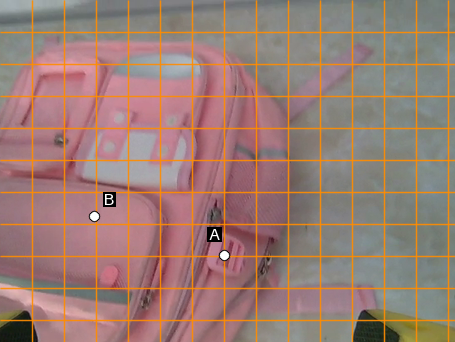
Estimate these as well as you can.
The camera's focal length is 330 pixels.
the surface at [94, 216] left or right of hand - Left.
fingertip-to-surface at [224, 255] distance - 0.195 m.
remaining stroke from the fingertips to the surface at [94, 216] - 0.196 m.
